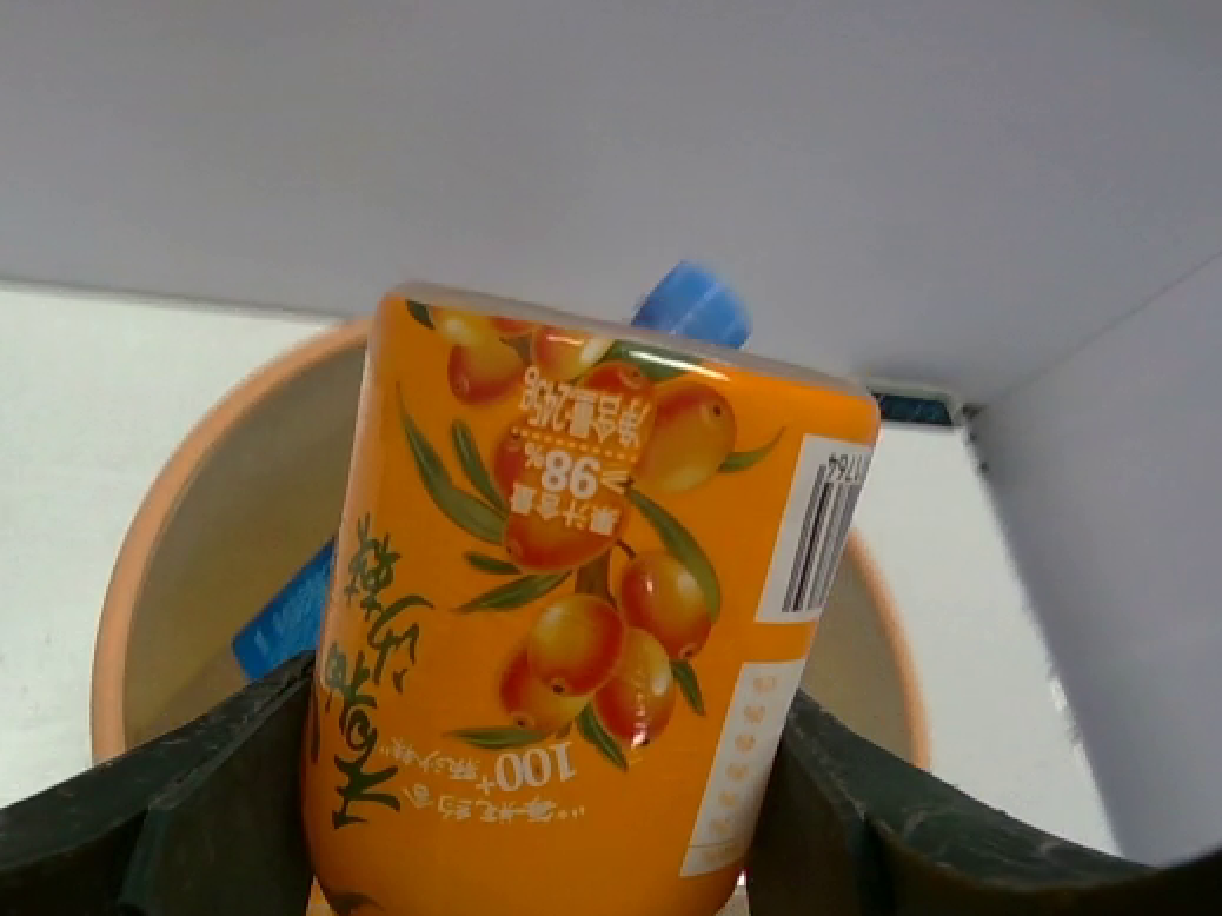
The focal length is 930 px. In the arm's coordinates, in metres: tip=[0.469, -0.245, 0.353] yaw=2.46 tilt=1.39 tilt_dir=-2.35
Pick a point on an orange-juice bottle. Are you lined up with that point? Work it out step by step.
Orange-juice bottle: pixel (596, 512)
Going straight down, the gripper lands at: (532, 677)
Offset right in the image ≈ -0.018 m (measured parallel to the ground, though from here the point appears right of the landing spot)
Offset up in the image ≈ -0.006 m (measured parallel to the ground, though from here the point appears above the landing spot)
Image right, in the arm's axes = (cos(yaw), sin(yaw)) = (cos(2.46), sin(2.46)) = (-0.777, 0.630)
Image up, in the arm's axes = (-sin(yaw), cos(yaw)) = (-0.630, -0.777)
Move = offset right · image right + offset up · image up = -0.018 · (-0.777, 0.630) + (-0.006) · (-0.630, -0.777) = (0.018, -0.007) m
Goal = tip + move = (0.469, -0.245) + (0.018, -0.007) = (0.487, -0.252) m
Distance to move = √(0.018² + (-0.007)²) = 0.019 m
Lined up (within 0.02 m)? 0.019 < 0.02, so yes
